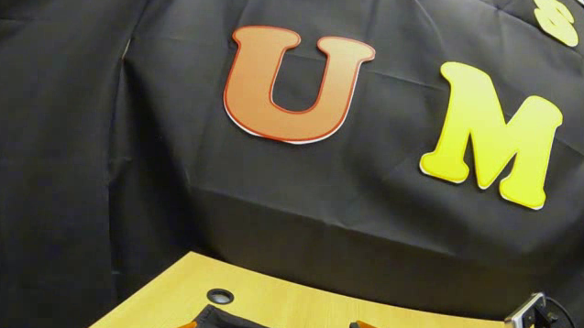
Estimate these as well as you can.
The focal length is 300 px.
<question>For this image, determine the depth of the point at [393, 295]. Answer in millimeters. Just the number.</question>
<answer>611</answer>
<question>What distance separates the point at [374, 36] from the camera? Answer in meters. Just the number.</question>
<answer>0.574</answer>
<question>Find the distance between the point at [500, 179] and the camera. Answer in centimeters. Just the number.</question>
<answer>53.5</answer>
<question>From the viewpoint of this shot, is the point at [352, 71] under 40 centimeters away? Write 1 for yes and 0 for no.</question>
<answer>0</answer>
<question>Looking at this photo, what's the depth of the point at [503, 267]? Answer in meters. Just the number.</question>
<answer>0.537</answer>
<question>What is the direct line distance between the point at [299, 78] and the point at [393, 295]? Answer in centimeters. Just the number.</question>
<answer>60.7</answer>
